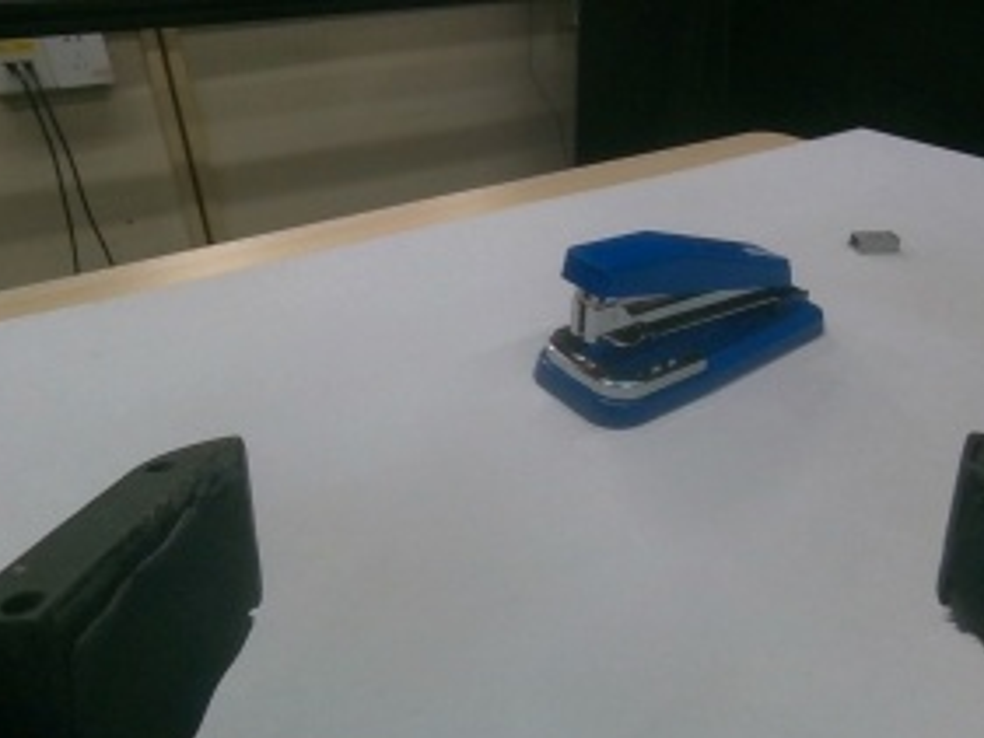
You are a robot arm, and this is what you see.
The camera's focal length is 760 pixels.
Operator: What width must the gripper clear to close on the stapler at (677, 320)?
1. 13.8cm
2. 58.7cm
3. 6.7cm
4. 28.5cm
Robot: 3
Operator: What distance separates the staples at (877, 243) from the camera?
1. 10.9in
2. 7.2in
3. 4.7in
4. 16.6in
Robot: 4
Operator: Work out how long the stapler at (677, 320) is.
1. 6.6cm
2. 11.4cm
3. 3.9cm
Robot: 2
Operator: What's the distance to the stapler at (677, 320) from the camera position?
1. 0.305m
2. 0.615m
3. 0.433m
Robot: 1
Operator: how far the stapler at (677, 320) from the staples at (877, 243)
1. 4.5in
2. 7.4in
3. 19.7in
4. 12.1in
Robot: 2
